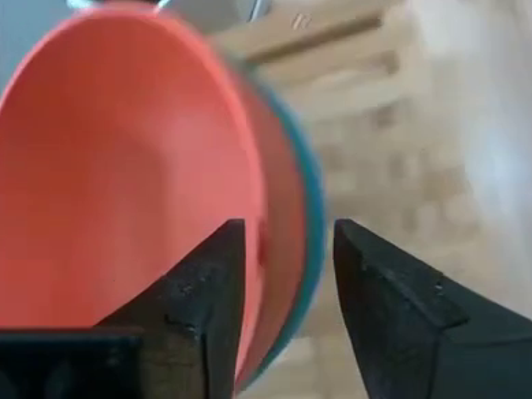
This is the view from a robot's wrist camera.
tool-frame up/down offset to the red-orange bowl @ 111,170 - 1 in down
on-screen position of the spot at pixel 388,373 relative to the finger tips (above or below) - Below
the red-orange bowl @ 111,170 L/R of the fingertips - Left
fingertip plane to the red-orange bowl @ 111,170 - 4 in
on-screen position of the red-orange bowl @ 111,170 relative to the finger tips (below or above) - Above
